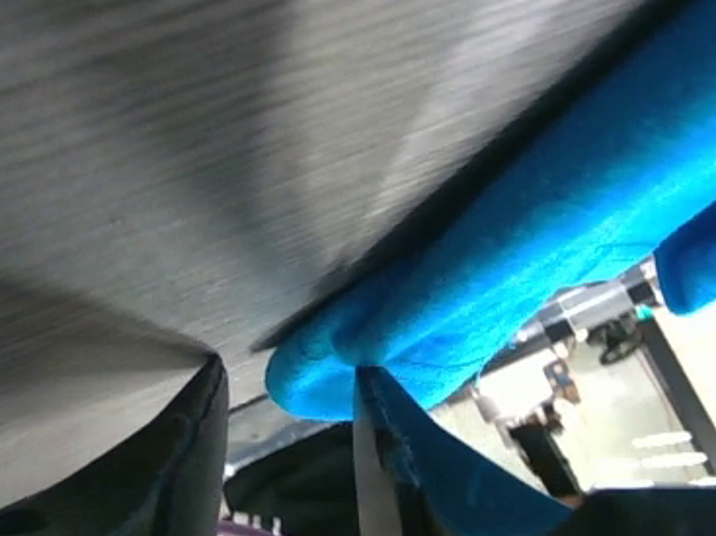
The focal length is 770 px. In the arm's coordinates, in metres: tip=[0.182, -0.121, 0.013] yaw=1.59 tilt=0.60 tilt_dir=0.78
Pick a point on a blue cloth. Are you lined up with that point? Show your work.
Blue cloth: at (713, 145)
Spot straight below the gripper: (292, 368)
Offset right in the picture: about 0.044 m
Offset up in the picture: about 0.077 m
Picture right, in the arm's axes = (cos(yaw), sin(yaw)) = (cos(1.59), sin(1.59)) = (-0.019, 1.000)
Picture up, in the arm's axes = (-sin(yaw), cos(yaw)) = (-1.000, -0.019)
Move = offset right * picture right + offset up * picture up = 0.044 * (-0.019, 1.000) + 0.077 * (-1.000, -0.019) = (-0.078, 0.043) m
Target = tip + move = (0.182, -0.121) + (-0.078, 0.043) = (0.104, -0.078) m
Length of the move = sqrt((-0.078)^2 + 0.043^2) = 0.089 m
Lined up (within 0.02 m)? 0.089 >= 0.02, so no
